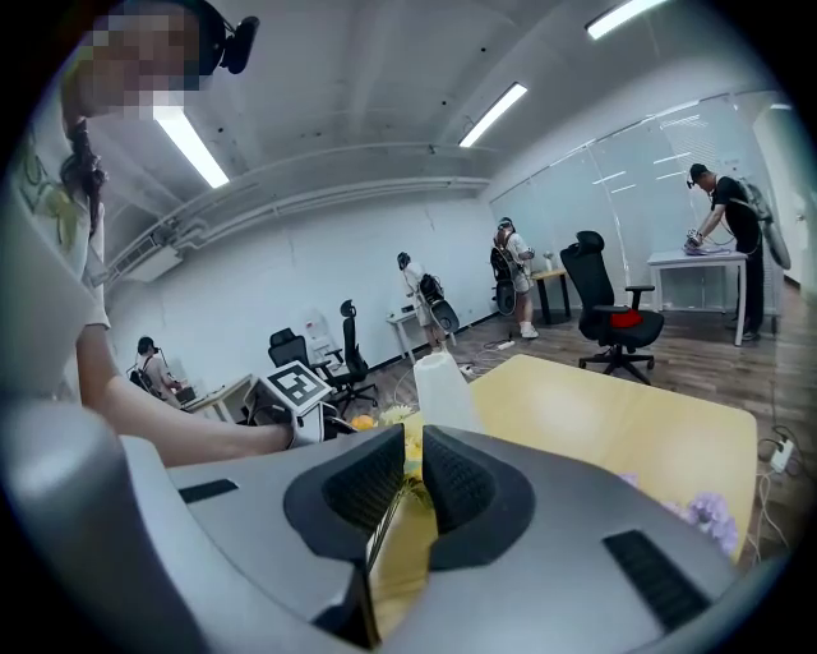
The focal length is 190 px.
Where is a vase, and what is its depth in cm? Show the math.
Position in the image: (441, 391)
Edges: (418, 403), (470, 386)
Size in pixels = √((470 − 418)² + (403 − 386)²) = 55 px
Actual size ≈ 6.1 cm
Depth = focal length × actual size / size in pixels = 190 × 6.1 / 55 = 21.1 cm
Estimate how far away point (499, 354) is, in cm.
230.8
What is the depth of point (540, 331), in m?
2.51
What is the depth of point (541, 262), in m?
3.10
